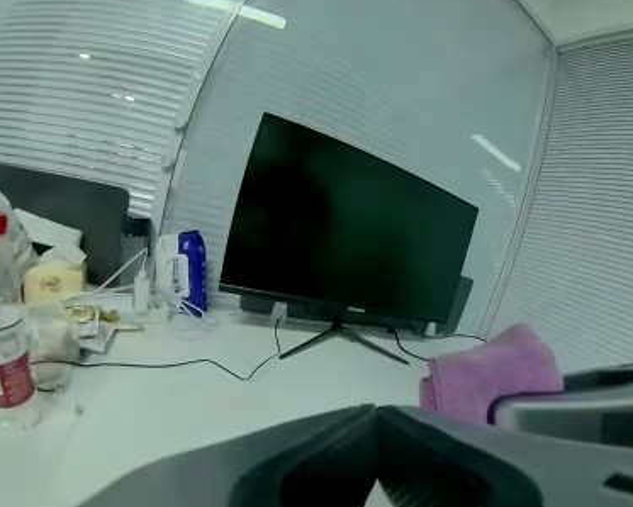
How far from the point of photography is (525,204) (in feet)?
2.932

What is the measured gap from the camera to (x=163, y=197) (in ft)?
1.934

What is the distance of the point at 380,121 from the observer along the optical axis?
27.71 inches

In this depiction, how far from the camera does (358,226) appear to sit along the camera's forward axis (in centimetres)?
56.2

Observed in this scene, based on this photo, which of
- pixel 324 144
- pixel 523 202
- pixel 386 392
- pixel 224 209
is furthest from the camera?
pixel 523 202

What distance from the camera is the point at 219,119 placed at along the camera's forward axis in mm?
608

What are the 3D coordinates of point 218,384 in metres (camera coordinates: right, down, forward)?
(-0.165, 0.202, 0.380)

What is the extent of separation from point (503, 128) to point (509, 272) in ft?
2.054

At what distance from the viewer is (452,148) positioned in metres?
0.774

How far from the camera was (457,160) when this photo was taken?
0.786 metres

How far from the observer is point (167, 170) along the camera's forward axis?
58.3cm

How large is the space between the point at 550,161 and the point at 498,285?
63.6 centimetres

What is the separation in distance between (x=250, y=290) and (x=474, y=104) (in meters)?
0.964

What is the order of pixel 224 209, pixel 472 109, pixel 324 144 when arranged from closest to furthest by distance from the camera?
pixel 324 144 < pixel 224 209 < pixel 472 109

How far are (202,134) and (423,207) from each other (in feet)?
1.849

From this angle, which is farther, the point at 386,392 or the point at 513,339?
the point at 386,392

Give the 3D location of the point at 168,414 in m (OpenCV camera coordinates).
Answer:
(-0.207, 0.203, 0.293)

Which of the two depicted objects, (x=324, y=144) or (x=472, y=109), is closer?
(x=324, y=144)

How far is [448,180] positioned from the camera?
2.595 ft

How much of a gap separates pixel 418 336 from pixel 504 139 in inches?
34.16

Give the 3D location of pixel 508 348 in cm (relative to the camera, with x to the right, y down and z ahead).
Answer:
(10.9, 5.4, 11.4)

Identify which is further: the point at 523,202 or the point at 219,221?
the point at 523,202

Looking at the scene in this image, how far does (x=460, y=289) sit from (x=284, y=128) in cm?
77.9
